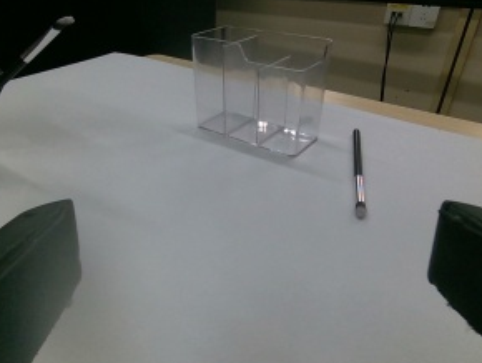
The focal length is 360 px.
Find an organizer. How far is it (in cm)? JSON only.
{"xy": [261, 89], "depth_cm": 33.5}
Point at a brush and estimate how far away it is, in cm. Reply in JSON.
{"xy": [358, 172], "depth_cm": 32.0}
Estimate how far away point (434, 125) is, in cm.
45.5
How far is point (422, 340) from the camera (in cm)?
18.9
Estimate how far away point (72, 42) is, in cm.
97.7
